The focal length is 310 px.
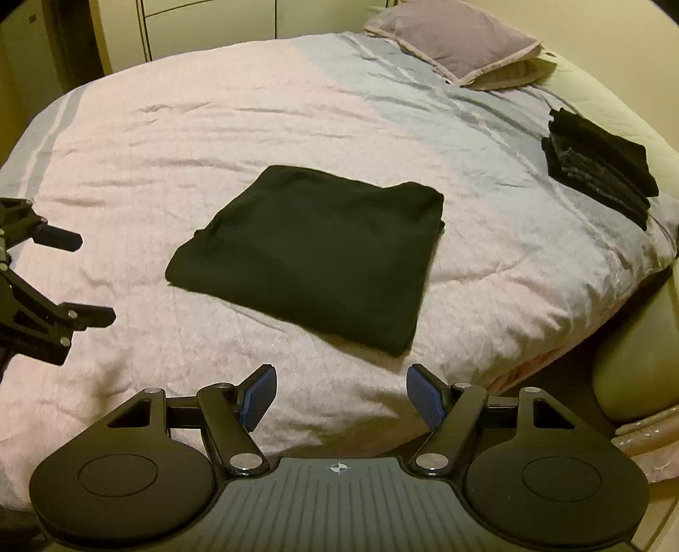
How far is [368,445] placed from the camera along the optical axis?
318 mm

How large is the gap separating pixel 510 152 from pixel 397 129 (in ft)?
0.813

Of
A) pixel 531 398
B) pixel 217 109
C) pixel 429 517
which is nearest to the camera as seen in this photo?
pixel 429 517

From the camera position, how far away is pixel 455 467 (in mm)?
54

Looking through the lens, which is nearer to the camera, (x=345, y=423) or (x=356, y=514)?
(x=356, y=514)

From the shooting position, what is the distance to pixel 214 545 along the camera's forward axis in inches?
1.32

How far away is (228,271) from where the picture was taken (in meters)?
0.358

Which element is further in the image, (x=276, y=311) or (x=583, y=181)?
(x=583, y=181)

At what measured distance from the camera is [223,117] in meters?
0.554

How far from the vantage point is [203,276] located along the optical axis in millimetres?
355

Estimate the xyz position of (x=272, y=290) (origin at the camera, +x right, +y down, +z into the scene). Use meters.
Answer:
(-0.064, 0.004, 0.345)

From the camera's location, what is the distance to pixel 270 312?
0.337 metres

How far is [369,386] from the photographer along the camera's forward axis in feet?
0.996

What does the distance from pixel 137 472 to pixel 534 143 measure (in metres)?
0.835

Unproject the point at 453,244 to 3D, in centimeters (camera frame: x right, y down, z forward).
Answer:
(16.8, -5.8, 40.2)

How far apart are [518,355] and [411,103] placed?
572mm

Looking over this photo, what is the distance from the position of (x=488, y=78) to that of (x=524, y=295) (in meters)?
0.798

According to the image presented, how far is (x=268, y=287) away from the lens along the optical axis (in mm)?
346

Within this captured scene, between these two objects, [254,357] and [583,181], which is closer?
[254,357]

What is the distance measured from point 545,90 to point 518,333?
1.017 m

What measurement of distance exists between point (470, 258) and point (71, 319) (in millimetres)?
446

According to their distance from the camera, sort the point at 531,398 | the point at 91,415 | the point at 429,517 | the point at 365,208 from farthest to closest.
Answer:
1. the point at 365,208
2. the point at 91,415
3. the point at 531,398
4. the point at 429,517

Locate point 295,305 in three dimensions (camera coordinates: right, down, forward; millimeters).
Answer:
(-38, 19, 338)
